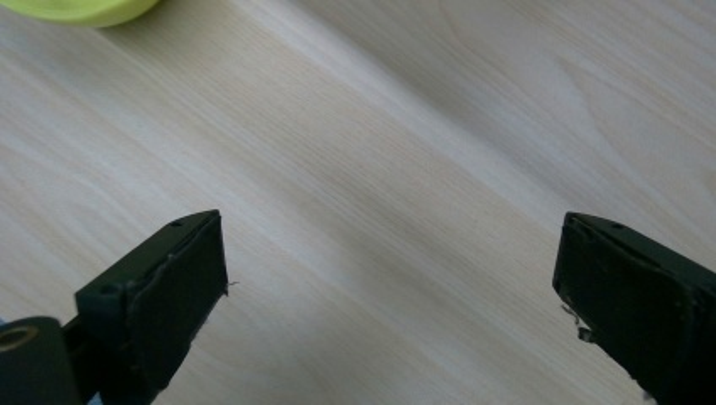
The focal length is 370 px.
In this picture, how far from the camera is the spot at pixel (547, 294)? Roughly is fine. Approximately 170 mm.
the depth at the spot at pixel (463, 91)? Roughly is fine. I'd estimate 173 mm.
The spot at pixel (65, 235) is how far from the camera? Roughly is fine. Its depth is about 175 mm.
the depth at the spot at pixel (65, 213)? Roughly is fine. Around 176 mm.
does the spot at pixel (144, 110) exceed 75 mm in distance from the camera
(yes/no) yes
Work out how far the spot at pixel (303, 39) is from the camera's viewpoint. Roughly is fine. 175 mm, roughly.
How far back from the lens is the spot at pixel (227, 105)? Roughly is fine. About 175 mm from the camera.
